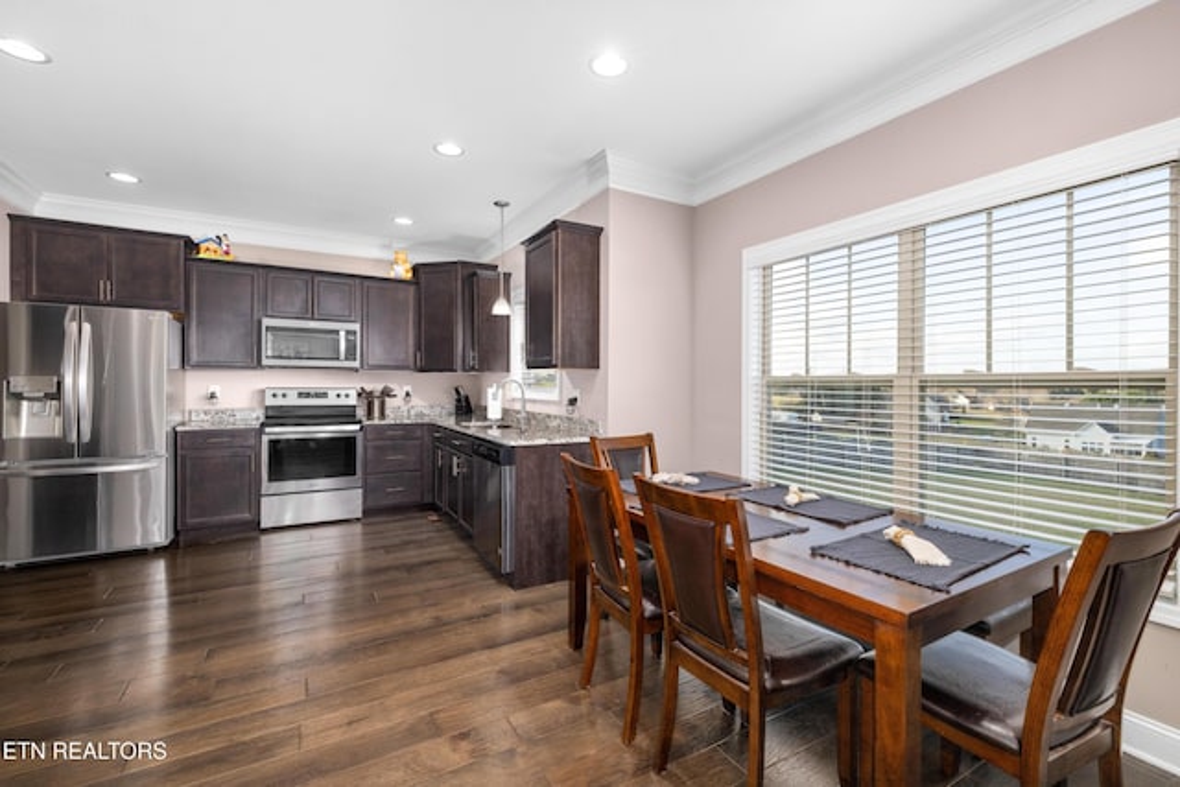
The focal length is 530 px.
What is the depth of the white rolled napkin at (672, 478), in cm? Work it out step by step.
Opposite edges: (650, 478), (700, 480)
Physical size ≈ 24.7 cm
Size in the image = √((700 − 650)² + (480 − 478)²) = 50 px
Distance = focal length × physical size / size in the image = 530 × 24.7 / 50 = 261.8 cm
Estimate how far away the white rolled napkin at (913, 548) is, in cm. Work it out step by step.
Opposite edges: (890, 526), (941, 567)
Physical size ≈ 19.7 cm
Size in the image = √((941 − 890)² + (567 − 526)²) = 65 px
Distance = focal length × physical size / size in the image = 530 × 19.7 / 65 = 160.6 cm
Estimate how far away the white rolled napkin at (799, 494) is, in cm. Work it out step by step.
Opposite edges: (783, 499), (820, 496)
Physical size ≈ 16.0 cm
Size in the image = √((820 − 783)² + (499 − 496)²) = 37 px
Distance = focal length × physical size / size in the image = 530 × 16.0 / 37 = 229.2 cm
